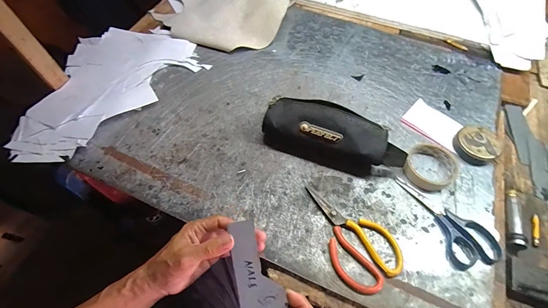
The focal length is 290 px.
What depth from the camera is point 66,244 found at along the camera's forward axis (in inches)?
52.13

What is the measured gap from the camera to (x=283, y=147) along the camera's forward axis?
0.538 meters

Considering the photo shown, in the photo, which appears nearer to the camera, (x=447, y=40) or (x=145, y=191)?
(x=145, y=191)

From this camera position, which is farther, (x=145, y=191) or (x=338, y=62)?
(x=338, y=62)

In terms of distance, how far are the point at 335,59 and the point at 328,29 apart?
112mm

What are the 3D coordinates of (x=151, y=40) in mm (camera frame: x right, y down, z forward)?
(-287, -266, 692)

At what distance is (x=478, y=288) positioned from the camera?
0.408 meters

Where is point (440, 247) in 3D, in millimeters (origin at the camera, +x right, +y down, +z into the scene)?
(254, 143, 444)

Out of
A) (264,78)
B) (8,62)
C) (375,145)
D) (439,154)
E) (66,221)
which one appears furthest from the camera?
(66,221)

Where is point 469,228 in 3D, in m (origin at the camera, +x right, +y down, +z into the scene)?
(0.306, 0.116, 0.456)

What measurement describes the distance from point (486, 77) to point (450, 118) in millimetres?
164

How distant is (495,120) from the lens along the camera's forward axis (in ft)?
1.941

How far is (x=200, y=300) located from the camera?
59.7cm

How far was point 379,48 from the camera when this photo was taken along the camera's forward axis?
0.702 metres

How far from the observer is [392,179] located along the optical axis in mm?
512

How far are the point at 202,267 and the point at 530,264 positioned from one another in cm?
50.2

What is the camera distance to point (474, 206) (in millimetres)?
483

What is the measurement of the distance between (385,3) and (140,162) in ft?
2.365

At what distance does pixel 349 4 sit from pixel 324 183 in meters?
0.539

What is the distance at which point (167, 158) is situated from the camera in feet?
1.734

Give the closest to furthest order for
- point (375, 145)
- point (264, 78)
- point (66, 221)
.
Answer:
point (375, 145)
point (264, 78)
point (66, 221)

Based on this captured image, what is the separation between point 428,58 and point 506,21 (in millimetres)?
223
